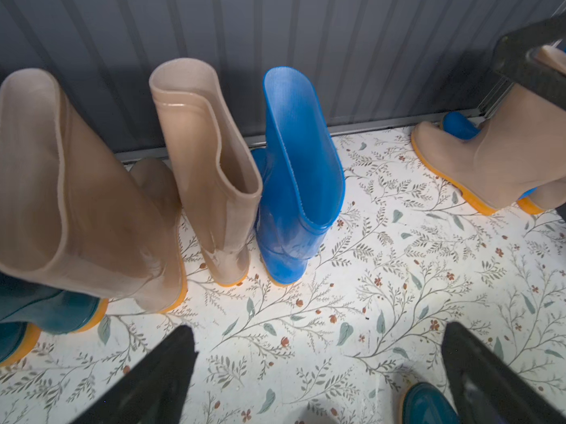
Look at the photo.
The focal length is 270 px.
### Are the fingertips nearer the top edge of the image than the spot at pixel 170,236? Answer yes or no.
no

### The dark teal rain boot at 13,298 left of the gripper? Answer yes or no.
yes

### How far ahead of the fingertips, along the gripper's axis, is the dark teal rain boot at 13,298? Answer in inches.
4.0 in

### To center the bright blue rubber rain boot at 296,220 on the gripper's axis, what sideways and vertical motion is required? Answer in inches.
0.6 in to the left, 1.3 in down

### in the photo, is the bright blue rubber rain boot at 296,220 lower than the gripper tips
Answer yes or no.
no

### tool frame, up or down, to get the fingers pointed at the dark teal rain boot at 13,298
down

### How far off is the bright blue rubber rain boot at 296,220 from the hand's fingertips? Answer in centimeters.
12.0 cm

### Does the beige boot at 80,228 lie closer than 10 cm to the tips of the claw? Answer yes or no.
no

